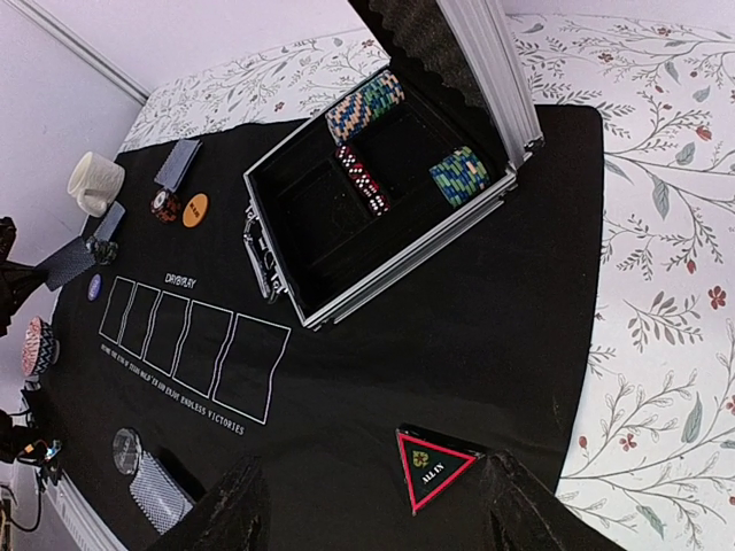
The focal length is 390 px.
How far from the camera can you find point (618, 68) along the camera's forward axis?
0.962 ft

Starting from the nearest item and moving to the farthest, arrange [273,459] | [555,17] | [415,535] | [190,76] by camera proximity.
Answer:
[415,535], [273,459], [555,17], [190,76]

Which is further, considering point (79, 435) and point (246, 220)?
point (79, 435)

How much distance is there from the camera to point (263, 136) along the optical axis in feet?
1.546

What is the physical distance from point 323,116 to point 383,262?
0.185 meters

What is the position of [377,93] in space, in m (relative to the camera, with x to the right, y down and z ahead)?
(0.007, -0.176, 0.356)

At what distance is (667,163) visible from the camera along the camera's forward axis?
25.0cm

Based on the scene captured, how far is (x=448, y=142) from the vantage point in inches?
12.78

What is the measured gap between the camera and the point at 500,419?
250 mm

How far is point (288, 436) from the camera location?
315 mm

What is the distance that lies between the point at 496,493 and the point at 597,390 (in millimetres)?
194

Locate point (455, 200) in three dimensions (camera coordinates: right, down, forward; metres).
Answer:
(0.065, -0.055, 0.289)

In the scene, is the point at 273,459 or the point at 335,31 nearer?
the point at 273,459

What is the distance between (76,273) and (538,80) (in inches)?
23.72

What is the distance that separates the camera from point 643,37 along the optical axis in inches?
11.39

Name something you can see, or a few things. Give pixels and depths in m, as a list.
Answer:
- red-edged triangle marker (433,464): 0.252 m

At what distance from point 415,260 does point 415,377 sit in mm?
91

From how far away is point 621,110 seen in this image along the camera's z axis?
281 millimetres
